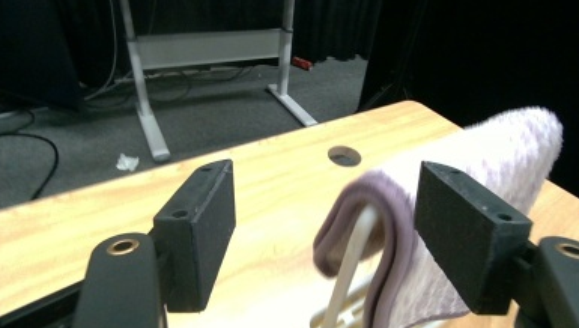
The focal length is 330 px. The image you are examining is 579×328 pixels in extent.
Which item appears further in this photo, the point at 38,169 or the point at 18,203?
the point at 38,169

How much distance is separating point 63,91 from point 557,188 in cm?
159.7

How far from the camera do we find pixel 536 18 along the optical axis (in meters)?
1.00

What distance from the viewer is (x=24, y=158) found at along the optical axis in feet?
4.34

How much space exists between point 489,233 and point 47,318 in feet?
0.29

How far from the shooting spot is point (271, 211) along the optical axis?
0.38 m

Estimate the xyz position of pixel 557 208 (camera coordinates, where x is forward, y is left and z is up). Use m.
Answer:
(0.435, -0.365, -0.061)

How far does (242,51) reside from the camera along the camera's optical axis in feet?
5.55

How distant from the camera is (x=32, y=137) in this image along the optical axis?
4.695 feet

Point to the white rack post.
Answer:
(348, 279)

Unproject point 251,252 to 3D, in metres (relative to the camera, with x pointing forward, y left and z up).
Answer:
(0.338, 0.039, -0.091)

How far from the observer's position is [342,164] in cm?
46.5

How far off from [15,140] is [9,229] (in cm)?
139.9

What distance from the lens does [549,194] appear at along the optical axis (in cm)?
45.6

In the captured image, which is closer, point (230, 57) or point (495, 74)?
point (495, 74)

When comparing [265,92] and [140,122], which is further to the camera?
[265,92]

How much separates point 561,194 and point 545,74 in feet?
2.49

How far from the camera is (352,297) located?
287 mm
